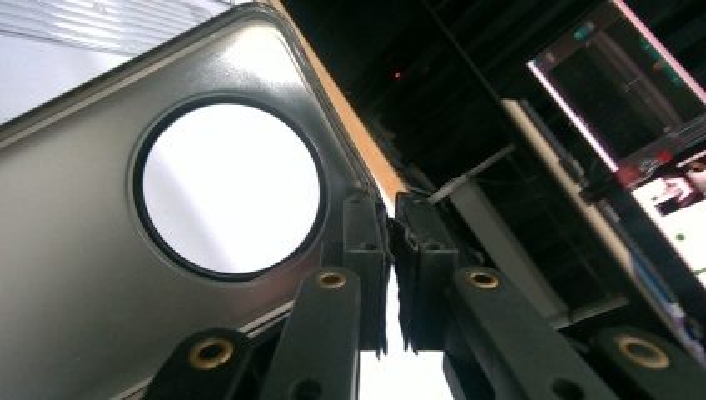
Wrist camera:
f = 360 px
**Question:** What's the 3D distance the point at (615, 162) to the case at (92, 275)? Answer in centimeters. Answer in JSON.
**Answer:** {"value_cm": 167.9}

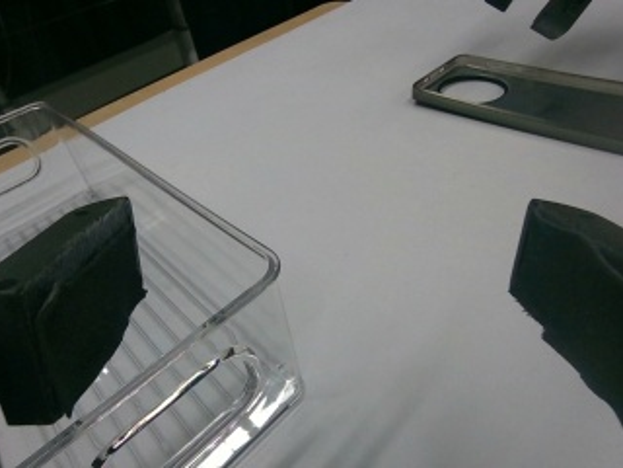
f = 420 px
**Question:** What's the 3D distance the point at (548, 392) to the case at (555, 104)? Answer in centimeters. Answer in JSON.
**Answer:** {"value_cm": 24.3}

